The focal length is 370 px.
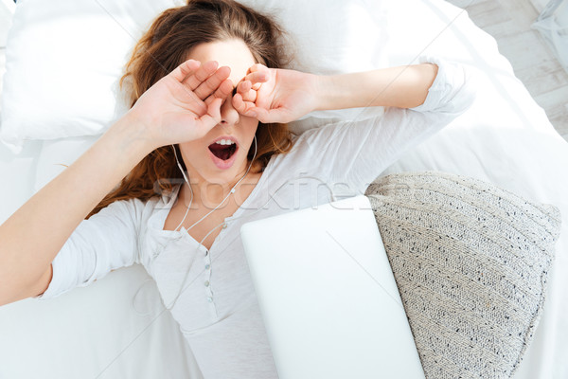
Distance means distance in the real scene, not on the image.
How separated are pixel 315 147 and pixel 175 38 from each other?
0.39 meters

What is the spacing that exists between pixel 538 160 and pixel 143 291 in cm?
102

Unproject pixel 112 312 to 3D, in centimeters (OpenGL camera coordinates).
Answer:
(-43, -31, -93)

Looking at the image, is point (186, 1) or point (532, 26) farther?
point (532, 26)

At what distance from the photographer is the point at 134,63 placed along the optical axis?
92 centimetres

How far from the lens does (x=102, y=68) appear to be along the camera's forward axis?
36.6 inches

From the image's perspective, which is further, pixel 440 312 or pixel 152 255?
pixel 152 255

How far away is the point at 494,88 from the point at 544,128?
0.53 feet

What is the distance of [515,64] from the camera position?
3.97 feet

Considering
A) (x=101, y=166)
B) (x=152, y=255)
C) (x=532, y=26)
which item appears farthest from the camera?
(x=532, y=26)

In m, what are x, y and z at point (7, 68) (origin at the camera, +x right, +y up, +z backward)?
(-0.70, 0.30, -0.94)

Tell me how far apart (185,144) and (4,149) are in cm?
63

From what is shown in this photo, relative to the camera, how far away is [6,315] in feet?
2.87

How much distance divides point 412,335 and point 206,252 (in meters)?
0.44

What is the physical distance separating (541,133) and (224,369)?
3.09 ft

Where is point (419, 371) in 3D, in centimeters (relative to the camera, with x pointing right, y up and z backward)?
(25, -33, -68)

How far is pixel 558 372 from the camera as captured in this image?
2.36ft

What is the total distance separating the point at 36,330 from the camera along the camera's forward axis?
2.90ft

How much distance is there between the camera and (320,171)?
2.81ft

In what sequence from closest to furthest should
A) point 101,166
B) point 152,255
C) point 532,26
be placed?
point 101,166, point 152,255, point 532,26

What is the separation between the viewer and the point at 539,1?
3.96 feet

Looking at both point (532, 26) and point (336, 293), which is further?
point (532, 26)

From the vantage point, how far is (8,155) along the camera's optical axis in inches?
41.1
